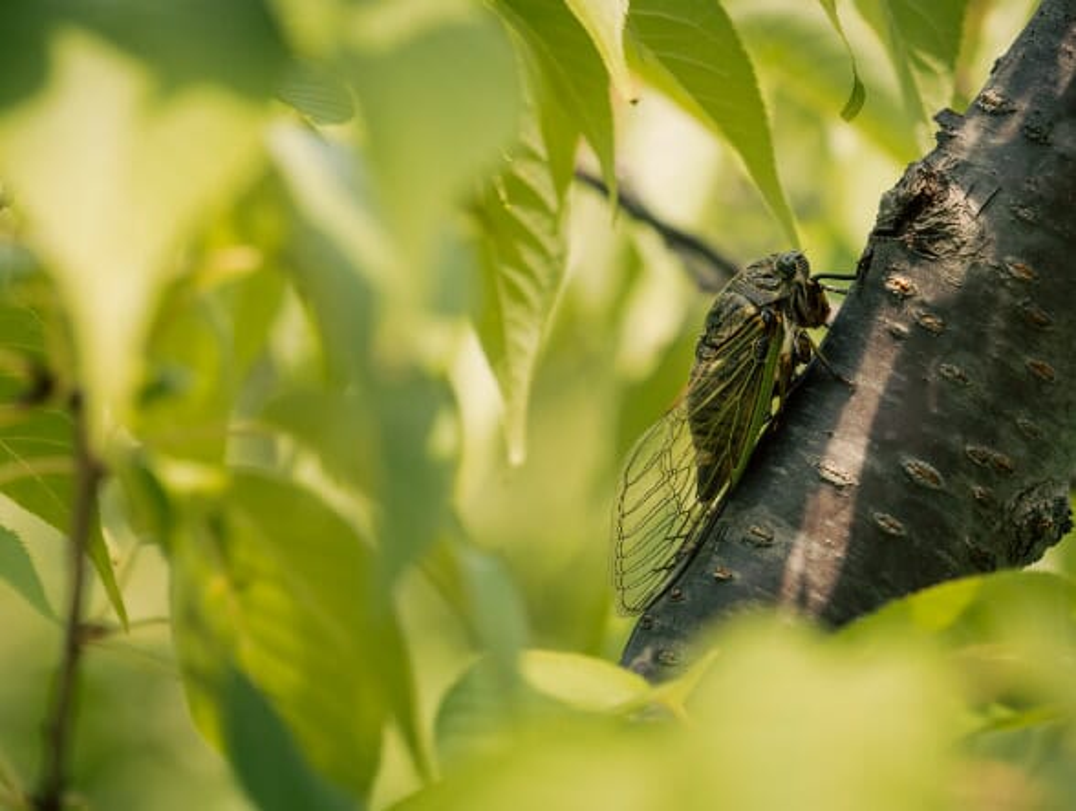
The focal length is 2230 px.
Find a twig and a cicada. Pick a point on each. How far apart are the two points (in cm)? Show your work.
Twig: pixel (674, 238), depth ≈ 39.5 cm
Cicada: pixel (712, 420), depth ≈ 26.9 cm
Difference in the image plane ≈ 3.1 cm
Depth difference = 39.5 - 26.9 = 12.6 cm
Straight-line distance = sqrt(difference in the image plane^2 + depth difference^2) = sqrt(3.1^2 + 12.6^2) = 13.0 cm
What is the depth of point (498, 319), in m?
0.251
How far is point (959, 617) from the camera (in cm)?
19.4
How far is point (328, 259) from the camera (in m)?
0.165
